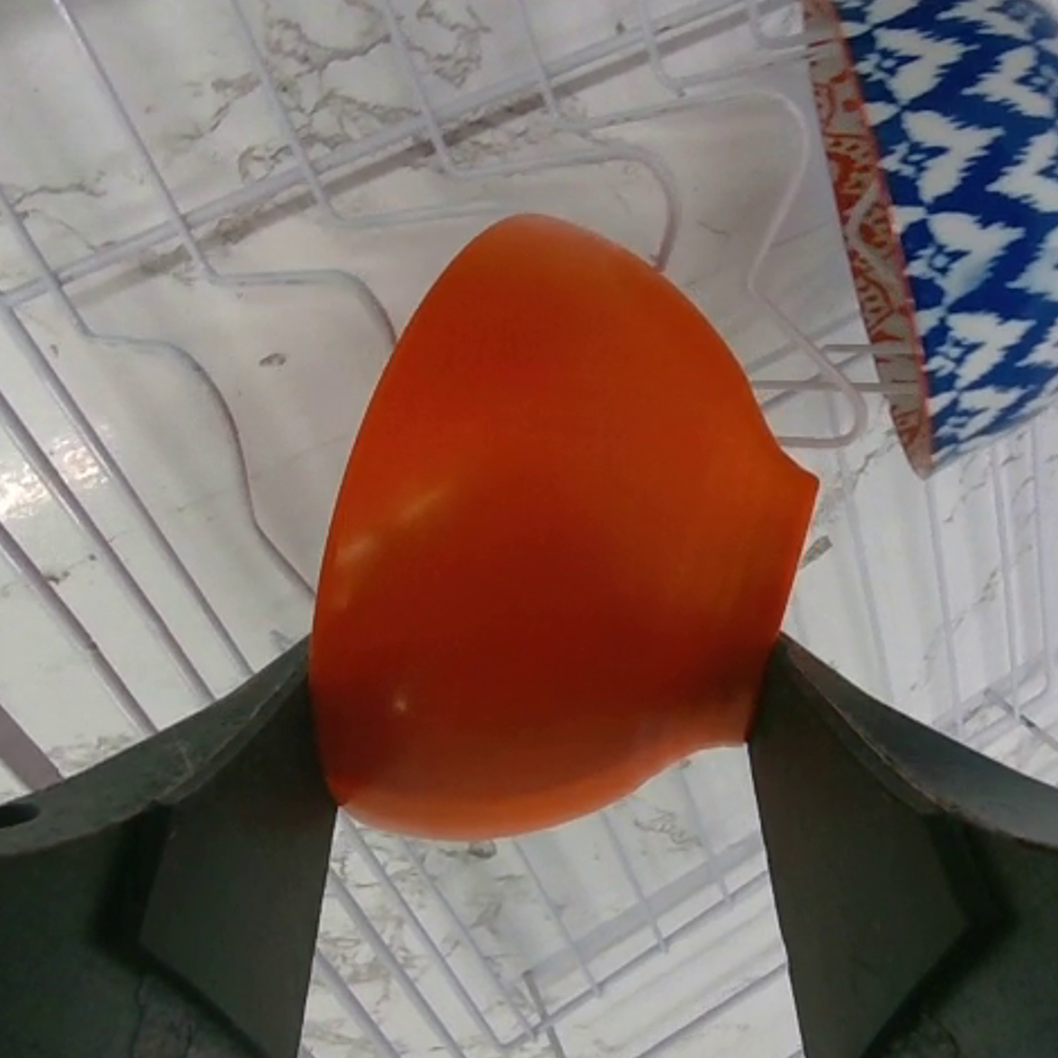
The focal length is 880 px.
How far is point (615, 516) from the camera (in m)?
0.119
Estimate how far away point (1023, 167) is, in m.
0.150
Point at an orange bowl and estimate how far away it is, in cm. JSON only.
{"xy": [552, 505], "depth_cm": 11.6}
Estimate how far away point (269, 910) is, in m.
0.101
